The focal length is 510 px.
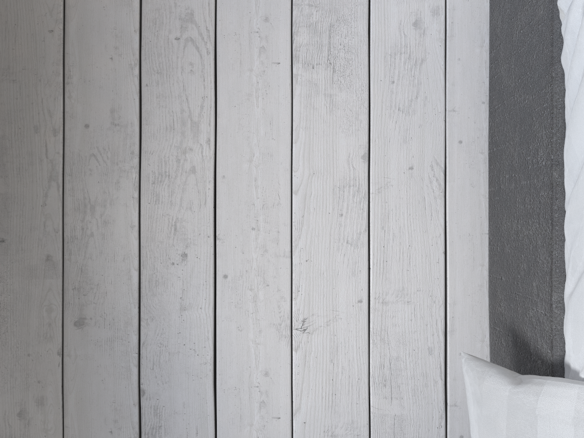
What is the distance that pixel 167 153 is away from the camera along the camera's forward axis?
1.15 metres

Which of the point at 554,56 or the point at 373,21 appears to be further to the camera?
the point at 373,21

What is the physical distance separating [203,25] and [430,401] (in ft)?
3.25

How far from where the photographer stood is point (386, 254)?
114 cm

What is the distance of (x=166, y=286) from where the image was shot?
3.75ft

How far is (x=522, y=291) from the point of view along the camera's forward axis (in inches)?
37.0

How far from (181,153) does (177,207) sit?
122 millimetres

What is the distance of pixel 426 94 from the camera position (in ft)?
3.76

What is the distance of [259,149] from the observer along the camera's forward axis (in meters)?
1.14

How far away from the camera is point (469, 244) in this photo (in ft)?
3.75

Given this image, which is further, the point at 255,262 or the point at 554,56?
the point at 255,262

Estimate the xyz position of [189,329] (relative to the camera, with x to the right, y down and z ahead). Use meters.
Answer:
(-0.23, 0.25, 1.14)

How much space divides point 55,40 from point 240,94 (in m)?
0.44

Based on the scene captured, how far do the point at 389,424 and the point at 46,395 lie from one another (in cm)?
78

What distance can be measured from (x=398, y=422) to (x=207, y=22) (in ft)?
3.29

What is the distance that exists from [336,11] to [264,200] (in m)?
0.46

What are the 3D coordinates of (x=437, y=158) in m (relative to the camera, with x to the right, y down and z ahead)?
(0.33, -0.13, 1.14)

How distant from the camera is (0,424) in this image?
1.14 meters

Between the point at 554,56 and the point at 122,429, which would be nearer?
the point at 554,56

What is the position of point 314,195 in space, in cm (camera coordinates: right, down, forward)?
(5, -5, 114)

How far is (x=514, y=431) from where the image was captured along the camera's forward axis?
77cm
